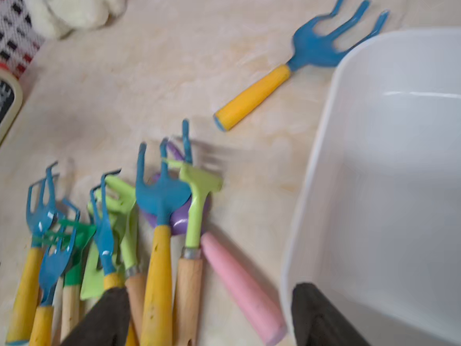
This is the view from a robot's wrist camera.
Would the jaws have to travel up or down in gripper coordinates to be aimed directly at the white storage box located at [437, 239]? down
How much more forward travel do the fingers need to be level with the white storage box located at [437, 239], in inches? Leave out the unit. 3.6
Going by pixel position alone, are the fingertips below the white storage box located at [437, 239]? yes
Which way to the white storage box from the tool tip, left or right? right
